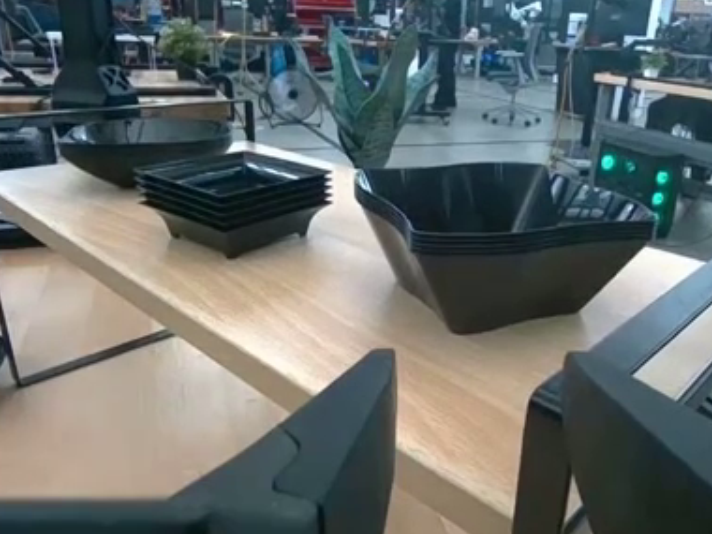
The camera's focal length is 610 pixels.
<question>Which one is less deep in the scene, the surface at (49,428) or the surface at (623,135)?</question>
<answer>surface at (49,428)</answer>
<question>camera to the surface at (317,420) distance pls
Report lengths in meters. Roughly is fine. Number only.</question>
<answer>0.08</answer>
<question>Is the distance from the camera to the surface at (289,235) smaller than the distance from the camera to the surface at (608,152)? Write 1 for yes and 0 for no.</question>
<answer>1</answer>
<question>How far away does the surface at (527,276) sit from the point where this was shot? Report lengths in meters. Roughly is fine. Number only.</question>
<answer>0.19</answer>
